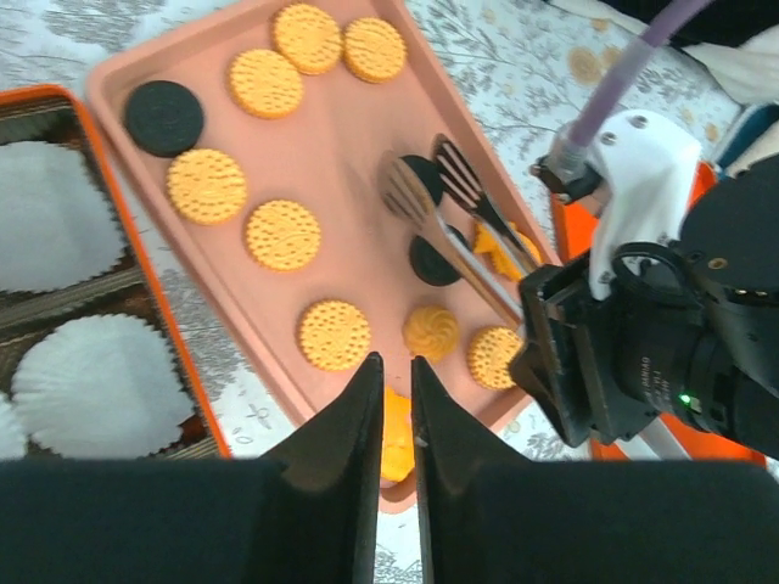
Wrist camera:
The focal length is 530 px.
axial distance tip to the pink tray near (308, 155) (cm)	22.9
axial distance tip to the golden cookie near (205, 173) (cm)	18.6
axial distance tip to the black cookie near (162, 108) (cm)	21.1
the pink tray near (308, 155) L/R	left
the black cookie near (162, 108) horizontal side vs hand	left
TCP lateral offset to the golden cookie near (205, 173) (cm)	left 12.4
